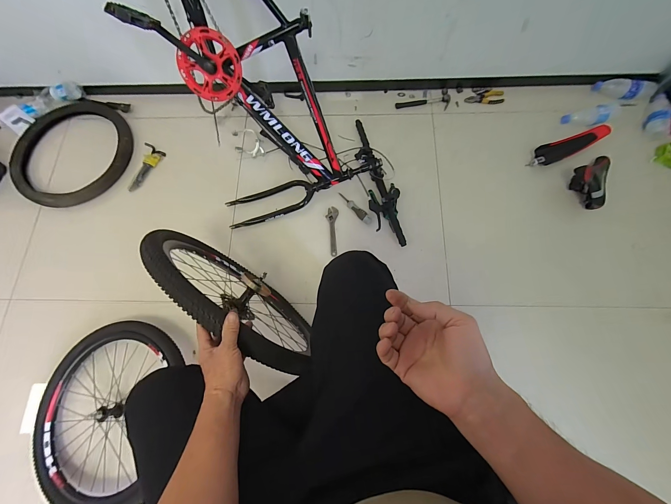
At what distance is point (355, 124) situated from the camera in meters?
1.14

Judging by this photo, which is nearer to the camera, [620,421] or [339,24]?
[339,24]

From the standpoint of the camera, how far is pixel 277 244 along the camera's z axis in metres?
1.03

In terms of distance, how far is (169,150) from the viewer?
1.16 metres

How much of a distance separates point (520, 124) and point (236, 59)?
40.42 inches

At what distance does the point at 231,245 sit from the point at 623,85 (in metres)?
1.52

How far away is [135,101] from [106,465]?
1330 millimetres

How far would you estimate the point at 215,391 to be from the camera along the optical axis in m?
0.42

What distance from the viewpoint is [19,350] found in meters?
1.01

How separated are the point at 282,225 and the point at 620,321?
1346 millimetres

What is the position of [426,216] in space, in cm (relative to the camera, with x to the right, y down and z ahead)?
(32.9, -13.0, 103.0)

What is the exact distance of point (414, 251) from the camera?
100.0 centimetres

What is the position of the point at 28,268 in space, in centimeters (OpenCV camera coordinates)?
(-115.1, 6.3, 106.5)

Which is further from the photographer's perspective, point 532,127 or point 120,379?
point 532,127

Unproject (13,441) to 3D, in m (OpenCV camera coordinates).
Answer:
(-1.099, 0.646, 0.968)

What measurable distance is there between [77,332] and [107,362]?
0.27 meters

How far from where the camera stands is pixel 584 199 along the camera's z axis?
3.180ft

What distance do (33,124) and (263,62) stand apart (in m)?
0.99

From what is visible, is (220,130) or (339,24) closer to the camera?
(339,24)

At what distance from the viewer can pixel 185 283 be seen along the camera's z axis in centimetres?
50.4

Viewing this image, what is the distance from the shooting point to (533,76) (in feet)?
3.59
